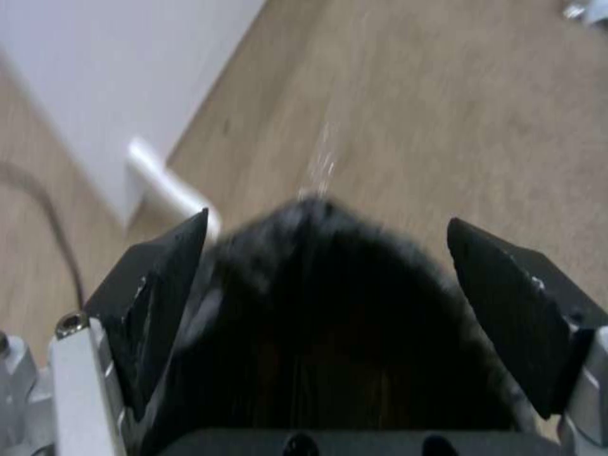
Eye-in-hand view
Between the point at (272, 128) and the point at (125, 161), what's closest to the camera?
Answer: point at (125, 161)
Between the point at (273, 35) and the point at (468, 195), what's closest to the camera?
Answer: point at (468, 195)
Between the point at (14, 217) and the point at (582, 115), what's closest to the camera?
Answer: point at (14, 217)
Depth estimate for the point at (562, 70), please. In mm, please.
Answer: 744
Measure the straight-line distance from the point at (582, 115) to the point at (125, 161). In mm, please.
Answer: 941
Calculate the distance from the point at (468, 195) to the point at (562, 70). In mm, please.
Answer: 426
